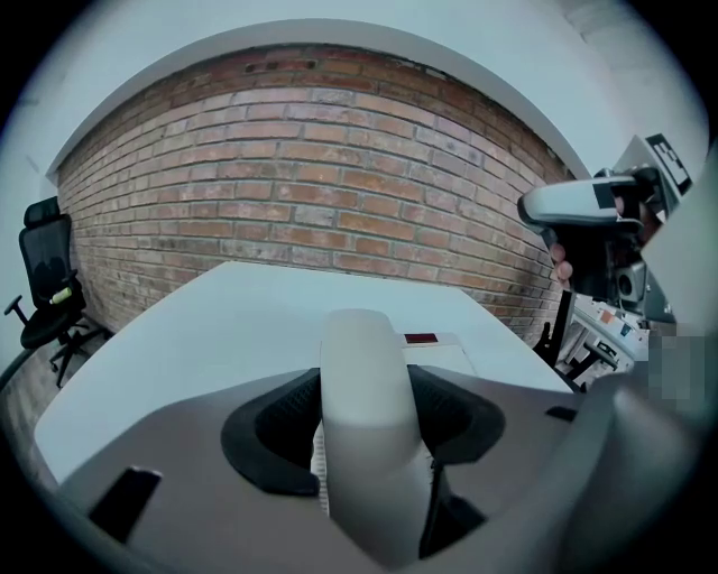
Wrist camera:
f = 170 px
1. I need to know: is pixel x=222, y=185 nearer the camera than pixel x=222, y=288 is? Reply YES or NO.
NO
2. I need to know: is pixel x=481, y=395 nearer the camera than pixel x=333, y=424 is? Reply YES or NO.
YES
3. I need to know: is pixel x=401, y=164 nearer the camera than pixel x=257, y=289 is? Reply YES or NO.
NO
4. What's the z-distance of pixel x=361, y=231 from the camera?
I'd estimate 47.4 cm.
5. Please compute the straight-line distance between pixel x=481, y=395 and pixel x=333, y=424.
About 6.9 cm.
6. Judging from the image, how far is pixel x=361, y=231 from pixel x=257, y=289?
Straight line: 31.5 cm.
